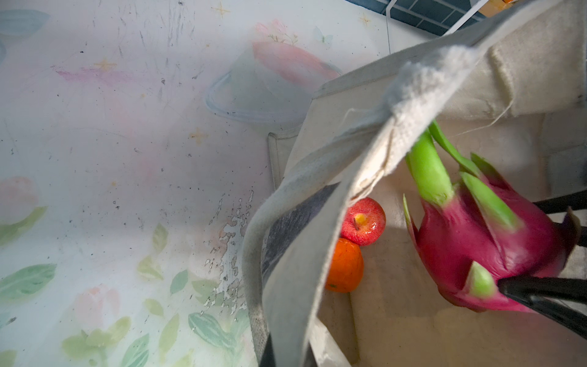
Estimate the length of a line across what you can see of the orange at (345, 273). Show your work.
Actual size ≈ 5.5 cm
Opposite edges: (340, 292), (354, 243)
Size in the image = sqrt((354 - 340)^2 + (292 - 243)^2) = 51 px
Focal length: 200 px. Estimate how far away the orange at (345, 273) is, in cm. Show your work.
Depth = focal length * actual size / size in the image = 200 * 5.5 / 51 = 21.6 cm
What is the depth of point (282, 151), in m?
0.32
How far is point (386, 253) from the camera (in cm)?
26.0
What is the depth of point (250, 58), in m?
0.34
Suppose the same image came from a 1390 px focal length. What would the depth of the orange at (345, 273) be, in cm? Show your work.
Depth = focal length * actual size / size in the image = 1390 * 5.5 / 51 = 149.9 cm
